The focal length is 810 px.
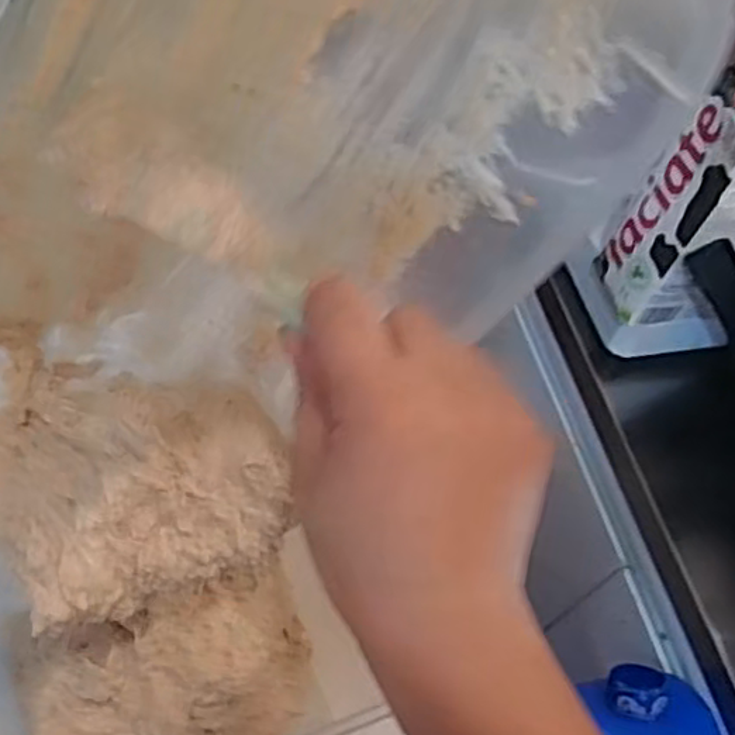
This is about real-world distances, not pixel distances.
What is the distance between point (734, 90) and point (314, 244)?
14.51 inches

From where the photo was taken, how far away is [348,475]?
0.253 m

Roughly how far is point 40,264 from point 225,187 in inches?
5.74

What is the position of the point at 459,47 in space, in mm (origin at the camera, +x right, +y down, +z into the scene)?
(31, -125, 368)

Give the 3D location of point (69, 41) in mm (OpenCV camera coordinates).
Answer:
(-119, -126, 322)

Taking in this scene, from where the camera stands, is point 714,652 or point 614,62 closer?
point 614,62

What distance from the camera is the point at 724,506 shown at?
0.767 metres

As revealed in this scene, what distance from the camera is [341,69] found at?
1.316ft

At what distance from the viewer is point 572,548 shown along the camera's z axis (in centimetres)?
86.5

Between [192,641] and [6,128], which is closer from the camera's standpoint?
[6,128]

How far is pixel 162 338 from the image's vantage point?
18.31 inches

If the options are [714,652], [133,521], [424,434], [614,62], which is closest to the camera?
[424,434]

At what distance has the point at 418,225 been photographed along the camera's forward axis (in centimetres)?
38.2

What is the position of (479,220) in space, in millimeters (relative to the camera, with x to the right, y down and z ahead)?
(40, -57, 365)

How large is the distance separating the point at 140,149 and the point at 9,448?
17.5cm

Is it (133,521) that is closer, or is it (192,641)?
(133,521)

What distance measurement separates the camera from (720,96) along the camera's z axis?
65.0cm

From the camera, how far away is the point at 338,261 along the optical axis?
1.336ft

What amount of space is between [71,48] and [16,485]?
199 mm

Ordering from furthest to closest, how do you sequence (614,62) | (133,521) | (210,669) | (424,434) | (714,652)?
(714,652)
(210,669)
(133,521)
(614,62)
(424,434)

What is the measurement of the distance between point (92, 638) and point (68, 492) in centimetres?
15.5

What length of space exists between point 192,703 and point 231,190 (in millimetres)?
330

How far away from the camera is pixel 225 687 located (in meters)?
0.486
